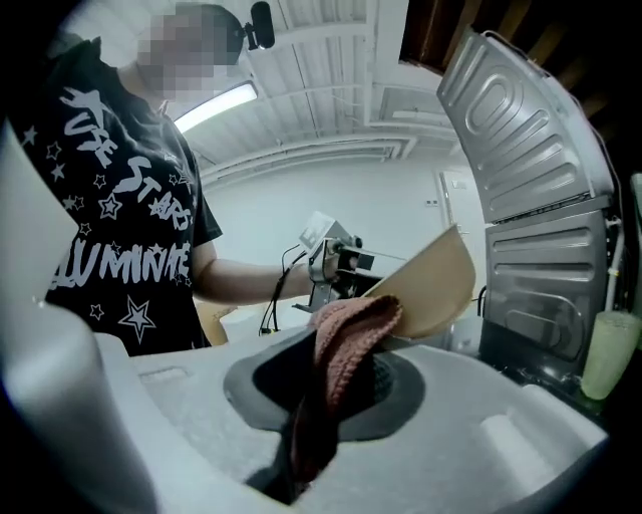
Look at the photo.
How far do you reckon the cloth at column 352, row 332 is from the spot at pixel column 260, row 120? I need it in centimeters. No need to be exact. Answer: ~244 centimeters.
Tell me by how much the spot at pixel column 414, row 150 is farther from the camera than the cloth at column 352, row 332. I need it in centimeters. No need to be exact. Answer: ~183 centimeters.
Please give distance of the spot at pixel column 276, row 151 from the spot at pixel column 414, row 150. I need it in centimeters. No need to be exact. Answer: ~211 centimeters.
